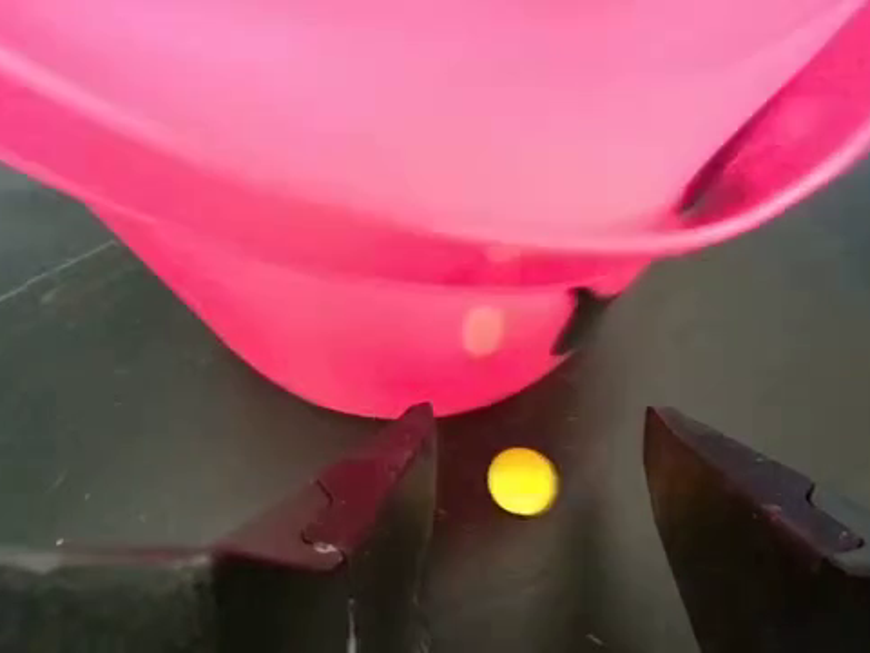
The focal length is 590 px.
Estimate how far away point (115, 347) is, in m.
0.137
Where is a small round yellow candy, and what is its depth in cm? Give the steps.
Location: (521, 479)
Opposite edges: (488, 481), (559, 481)
Apparent size = 559 − 488 = 71 px
Real size ≈ 1.6 cm
Distance = focal length × real size ÷ apparent size = 590 × 1.6 ÷ 71 = 13.3 cm
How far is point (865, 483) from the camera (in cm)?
13.6
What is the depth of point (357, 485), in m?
0.072
